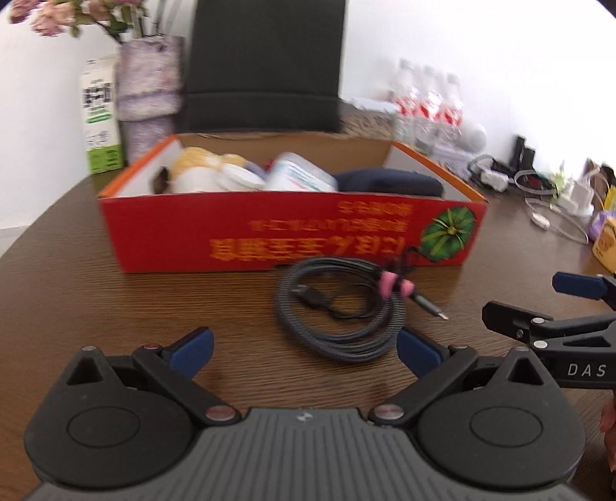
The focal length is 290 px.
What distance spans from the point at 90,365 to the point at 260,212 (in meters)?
0.15

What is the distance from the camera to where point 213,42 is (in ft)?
1.14

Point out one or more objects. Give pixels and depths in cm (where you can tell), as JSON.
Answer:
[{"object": "box", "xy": [292, 227], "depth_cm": 20.6}, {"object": "coiled cable", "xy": [341, 304]}]

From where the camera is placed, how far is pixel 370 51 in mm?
469

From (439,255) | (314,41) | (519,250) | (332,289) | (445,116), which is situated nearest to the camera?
(332,289)

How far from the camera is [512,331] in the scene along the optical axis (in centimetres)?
13.1

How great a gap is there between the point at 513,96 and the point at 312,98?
23.02 inches

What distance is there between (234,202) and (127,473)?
0.563ft

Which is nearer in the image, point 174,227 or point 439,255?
point 174,227

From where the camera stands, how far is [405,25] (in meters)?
0.43

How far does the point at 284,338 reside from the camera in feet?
0.58

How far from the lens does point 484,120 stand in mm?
569

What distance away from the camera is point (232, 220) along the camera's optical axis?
0.639 ft

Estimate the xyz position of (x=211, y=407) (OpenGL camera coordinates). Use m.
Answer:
(-0.023, -0.036, -0.061)

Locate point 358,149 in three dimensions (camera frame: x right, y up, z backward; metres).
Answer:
(0.078, 0.162, -0.401)

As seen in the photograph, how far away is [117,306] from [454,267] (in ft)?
0.98

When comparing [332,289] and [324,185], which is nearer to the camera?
[332,289]

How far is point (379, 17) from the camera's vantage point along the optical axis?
42.2cm
